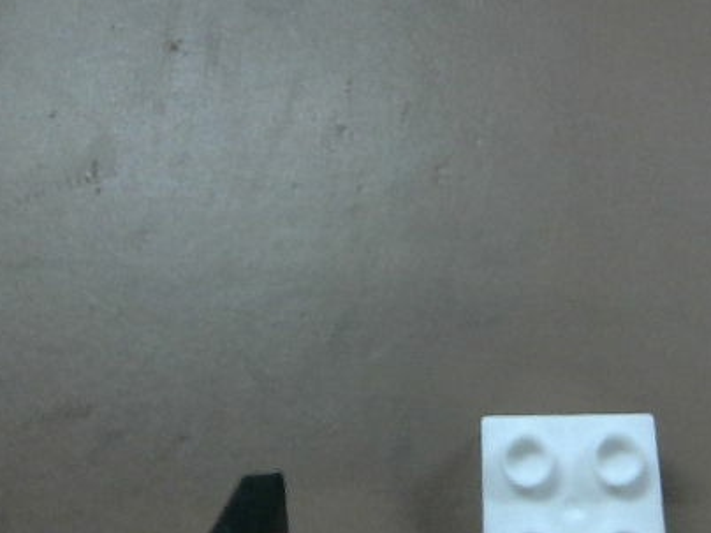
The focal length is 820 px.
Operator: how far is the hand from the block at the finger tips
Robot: ~1.9 centimetres
